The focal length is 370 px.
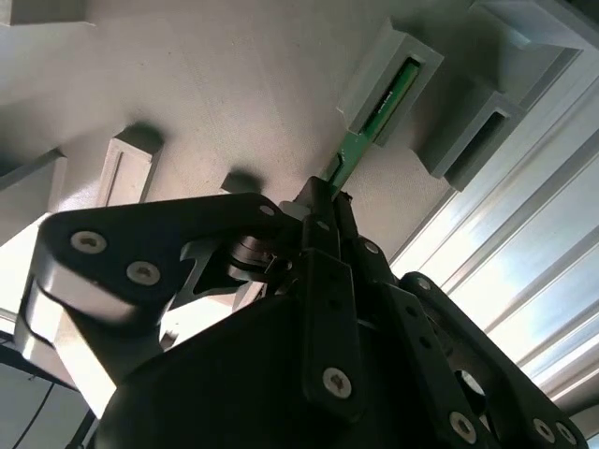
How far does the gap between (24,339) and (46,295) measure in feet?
0.068

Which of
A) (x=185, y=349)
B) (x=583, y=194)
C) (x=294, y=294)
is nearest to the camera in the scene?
(x=185, y=349)

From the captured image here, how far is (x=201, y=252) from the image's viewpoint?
3.82 inches

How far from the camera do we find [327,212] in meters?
0.132

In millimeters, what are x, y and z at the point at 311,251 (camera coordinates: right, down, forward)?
(3, 8, 99)

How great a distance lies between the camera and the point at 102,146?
162 mm

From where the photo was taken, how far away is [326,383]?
64 millimetres

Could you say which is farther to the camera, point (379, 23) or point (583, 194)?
point (583, 194)

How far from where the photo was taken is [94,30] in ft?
0.454

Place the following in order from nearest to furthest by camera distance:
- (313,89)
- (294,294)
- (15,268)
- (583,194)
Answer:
(294,294)
(313,89)
(583,194)
(15,268)

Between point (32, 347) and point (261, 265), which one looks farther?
point (261, 265)

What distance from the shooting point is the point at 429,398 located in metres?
0.071

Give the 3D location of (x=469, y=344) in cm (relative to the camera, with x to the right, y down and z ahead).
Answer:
(4.9, 3.5, 10.5)

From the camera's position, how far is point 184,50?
0.140 metres

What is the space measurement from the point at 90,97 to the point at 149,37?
37 mm

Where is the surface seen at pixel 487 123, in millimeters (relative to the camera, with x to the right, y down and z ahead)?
(67, -35, 131)

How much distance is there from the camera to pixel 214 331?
2.90 inches

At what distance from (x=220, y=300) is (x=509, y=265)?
6.25 inches

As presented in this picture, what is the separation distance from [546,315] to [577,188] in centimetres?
8.2

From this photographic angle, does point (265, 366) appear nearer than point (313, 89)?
Yes

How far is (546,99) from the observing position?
0.490 feet

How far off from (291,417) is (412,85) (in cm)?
10.5
